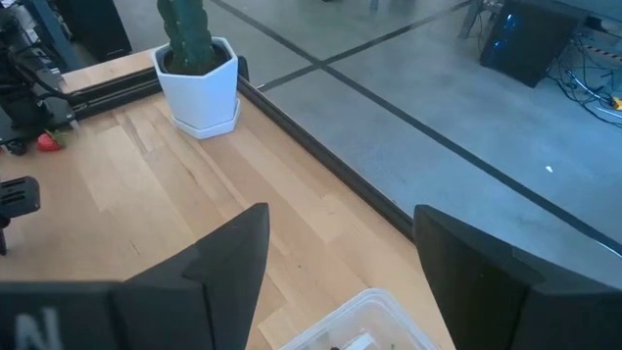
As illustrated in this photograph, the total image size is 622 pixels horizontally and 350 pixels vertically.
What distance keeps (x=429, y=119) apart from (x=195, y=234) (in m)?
1.851

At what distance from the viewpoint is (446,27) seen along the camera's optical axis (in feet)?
9.670

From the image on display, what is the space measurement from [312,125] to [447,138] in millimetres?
804

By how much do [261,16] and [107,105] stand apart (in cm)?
268.5

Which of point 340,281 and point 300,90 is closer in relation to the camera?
point 340,281

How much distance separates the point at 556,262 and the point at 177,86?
164.0 cm

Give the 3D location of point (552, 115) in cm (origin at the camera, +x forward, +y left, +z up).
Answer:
(209.7, -161.7, 39.9)

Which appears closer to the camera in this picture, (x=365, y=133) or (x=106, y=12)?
(x=365, y=133)

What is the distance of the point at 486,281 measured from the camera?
6.7 cm

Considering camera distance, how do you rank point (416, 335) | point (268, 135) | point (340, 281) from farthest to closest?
point (268, 135) > point (340, 281) > point (416, 335)

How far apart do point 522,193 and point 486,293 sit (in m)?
1.886

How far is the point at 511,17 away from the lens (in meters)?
2.231

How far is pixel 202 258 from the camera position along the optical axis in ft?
0.228

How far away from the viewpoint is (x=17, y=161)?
539 mm

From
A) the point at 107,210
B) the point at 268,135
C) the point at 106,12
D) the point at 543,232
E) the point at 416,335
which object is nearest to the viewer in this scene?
the point at 416,335

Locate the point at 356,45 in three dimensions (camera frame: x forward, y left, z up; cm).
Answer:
(263.9, -37.7, 108.1)

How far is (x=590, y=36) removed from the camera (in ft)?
7.355

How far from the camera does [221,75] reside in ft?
1.679

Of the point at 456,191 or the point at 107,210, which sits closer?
the point at 107,210

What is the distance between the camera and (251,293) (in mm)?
88

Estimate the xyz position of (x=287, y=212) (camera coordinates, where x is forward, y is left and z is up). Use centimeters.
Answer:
(49.0, 3.6, -5.7)

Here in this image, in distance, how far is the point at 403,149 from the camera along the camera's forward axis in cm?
180.1

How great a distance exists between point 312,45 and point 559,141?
186.0cm
